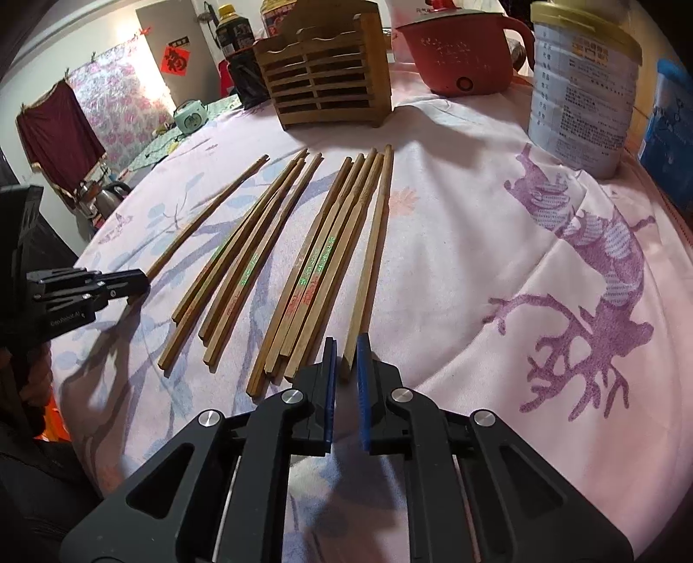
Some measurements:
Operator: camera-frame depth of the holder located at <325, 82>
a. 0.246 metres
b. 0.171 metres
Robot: a
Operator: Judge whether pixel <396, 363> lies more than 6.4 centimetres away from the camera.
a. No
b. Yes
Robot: b
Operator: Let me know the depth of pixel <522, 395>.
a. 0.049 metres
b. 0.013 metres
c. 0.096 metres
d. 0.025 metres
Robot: c
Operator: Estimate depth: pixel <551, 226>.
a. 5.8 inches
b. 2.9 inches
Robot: a
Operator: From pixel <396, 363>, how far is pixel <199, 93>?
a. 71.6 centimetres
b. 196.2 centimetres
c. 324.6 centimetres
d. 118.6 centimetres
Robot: c
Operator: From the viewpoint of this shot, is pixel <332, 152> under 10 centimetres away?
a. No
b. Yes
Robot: a
